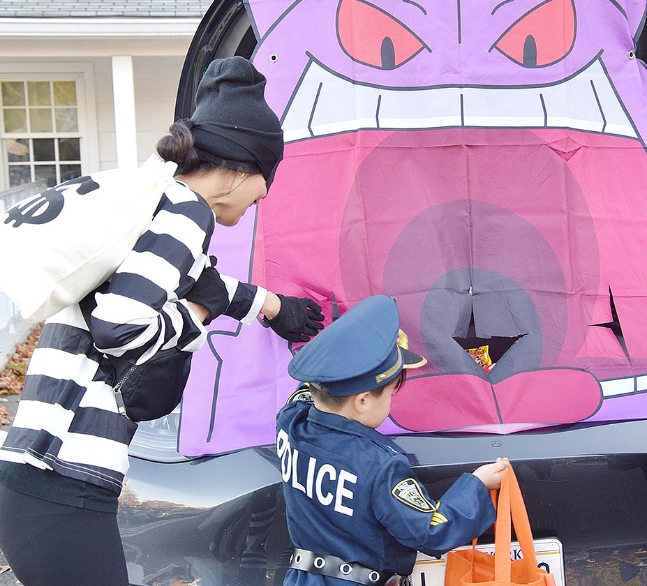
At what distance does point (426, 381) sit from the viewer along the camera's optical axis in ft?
7.64

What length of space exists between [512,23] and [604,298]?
1.05 meters

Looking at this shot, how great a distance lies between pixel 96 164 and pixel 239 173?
30.2 feet

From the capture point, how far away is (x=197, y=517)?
2.08 m

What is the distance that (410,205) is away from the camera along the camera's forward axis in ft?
8.79

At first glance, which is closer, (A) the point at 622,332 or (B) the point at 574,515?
(B) the point at 574,515

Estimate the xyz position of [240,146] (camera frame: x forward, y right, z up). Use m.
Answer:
(1.77, -0.18, 0.32)

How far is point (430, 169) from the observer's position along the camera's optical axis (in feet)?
8.95

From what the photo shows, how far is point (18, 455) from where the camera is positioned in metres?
1.57

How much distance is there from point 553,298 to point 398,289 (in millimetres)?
478

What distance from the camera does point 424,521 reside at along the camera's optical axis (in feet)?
5.60

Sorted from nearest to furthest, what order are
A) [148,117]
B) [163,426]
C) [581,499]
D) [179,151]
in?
1. [179,151]
2. [581,499]
3. [163,426]
4. [148,117]

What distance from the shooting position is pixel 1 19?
8.56m

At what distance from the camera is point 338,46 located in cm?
289

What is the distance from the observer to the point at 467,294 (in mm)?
2530

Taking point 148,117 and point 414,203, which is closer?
point 414,203

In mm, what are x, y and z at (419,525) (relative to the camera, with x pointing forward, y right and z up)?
(1703, 200, -488)

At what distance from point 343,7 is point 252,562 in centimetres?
192

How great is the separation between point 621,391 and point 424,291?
0.64 metres

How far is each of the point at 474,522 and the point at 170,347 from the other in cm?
75

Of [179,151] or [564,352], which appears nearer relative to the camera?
[179,151]

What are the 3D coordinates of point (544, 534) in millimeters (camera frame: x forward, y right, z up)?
(2031, 552, -601)

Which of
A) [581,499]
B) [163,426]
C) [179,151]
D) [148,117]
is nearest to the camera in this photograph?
[179,151]
